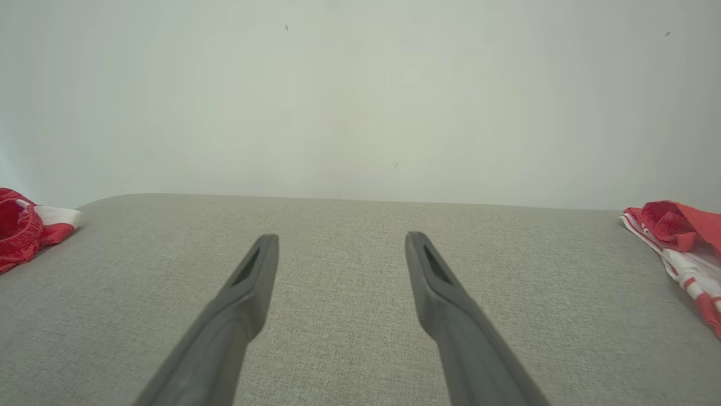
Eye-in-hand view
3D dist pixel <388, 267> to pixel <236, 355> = 23.3 cm
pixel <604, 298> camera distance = 24.5 cm
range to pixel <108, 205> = 53.5 cm
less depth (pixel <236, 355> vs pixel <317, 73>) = pixel <236, 355>
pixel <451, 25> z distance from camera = 50.7 cm
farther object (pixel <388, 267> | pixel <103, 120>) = pixel <103, 120>
